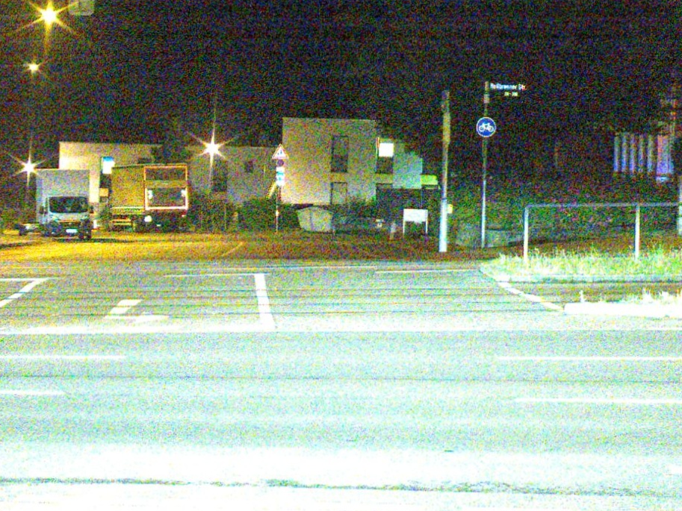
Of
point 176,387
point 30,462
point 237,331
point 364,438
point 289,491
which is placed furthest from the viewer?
point 237,331

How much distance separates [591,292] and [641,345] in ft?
28.5

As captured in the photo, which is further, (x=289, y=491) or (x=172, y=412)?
(x=172, y=412)

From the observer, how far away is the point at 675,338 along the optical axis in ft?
73.5

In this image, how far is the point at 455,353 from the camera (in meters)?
20.8

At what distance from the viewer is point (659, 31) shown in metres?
53.4

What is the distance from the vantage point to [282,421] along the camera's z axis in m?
15.8

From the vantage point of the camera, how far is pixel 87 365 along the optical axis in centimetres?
1990

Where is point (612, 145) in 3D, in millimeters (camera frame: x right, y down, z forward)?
(7551, -3051, 71118)

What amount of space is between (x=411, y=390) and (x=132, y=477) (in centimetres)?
510

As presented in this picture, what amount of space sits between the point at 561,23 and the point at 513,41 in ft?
3.77

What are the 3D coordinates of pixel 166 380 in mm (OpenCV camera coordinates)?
(-1252, 892, 18401)

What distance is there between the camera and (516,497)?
1256 cm

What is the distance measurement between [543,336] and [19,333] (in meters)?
4.91

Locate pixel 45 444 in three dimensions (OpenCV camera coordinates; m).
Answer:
(-1.64, 1.04, 14.28)

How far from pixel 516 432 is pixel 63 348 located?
7.21 metres

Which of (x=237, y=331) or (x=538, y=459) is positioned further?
(x=237, y=331)

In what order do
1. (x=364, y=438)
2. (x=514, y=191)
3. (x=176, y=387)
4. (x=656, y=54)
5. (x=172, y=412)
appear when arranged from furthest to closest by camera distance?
(x=514, y=191) > (x=656, y=54) > (x=176, y=387) > (x=172, y=412) > (x=364, y=438)

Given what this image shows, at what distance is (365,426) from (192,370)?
13.0ft

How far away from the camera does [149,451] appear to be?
46.1ft

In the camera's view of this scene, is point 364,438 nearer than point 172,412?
Yes

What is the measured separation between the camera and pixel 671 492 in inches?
497

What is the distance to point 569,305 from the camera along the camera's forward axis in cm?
2761
